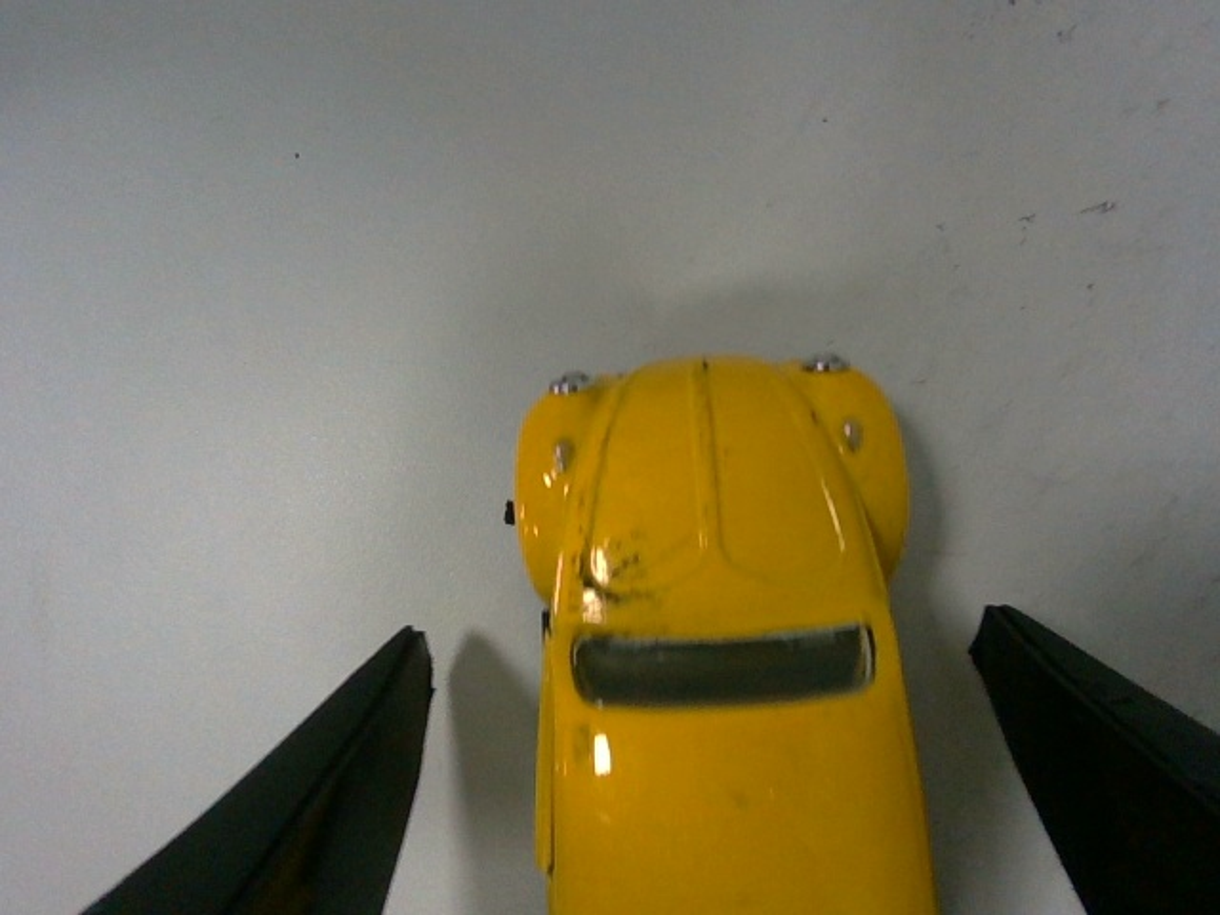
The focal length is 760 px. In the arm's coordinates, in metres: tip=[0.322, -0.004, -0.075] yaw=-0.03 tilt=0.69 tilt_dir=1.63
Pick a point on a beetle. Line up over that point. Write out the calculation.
Beetle: pixel (715, 631)
Going straight down, the gripper lands at: (670, 636)
Offset right in the picture: about 0.004 m
Offset up in the picture: about 0.002 m
Picture right, in the arm's axes = (cos(yaw), sin(yaw)) = (cos(-0.03), sin(-0.03)) = (1.000, -0.030)
Picture up, in the arm's axes = (-sin(yaw), cos(yaw)) = (0.030, 1.000)
Move = offset right * picture right + offset up * picture up = 0.004 * (1.000, -0.030) + 0.002 * (0.030, 1.000) = (0.004, 0.002) m
New position = tip + move = (0.322, -0.004) + (0.004, 0.002) = (0.326, -0.002) m
Length of the move = sqrt(0.004^2 + 0.002^2) = 0.004 m
Lined up before the move (within 0.02 m)? 0.004 < 0.02, so yes
